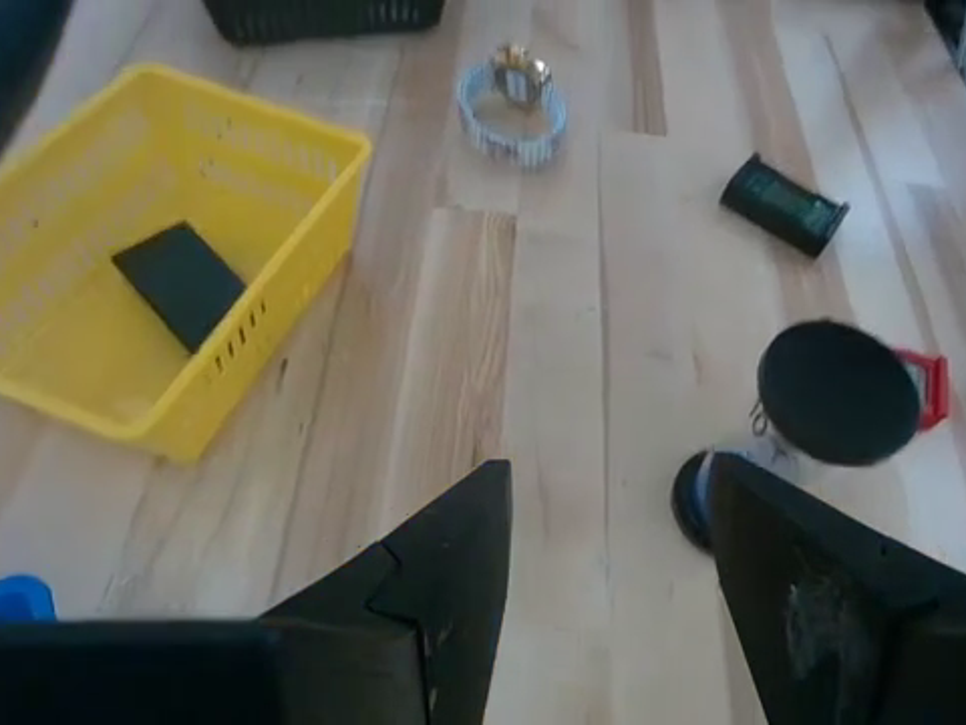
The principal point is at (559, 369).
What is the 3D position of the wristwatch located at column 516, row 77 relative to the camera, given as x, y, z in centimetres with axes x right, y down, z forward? [-2.3, -16.2, 36.2]
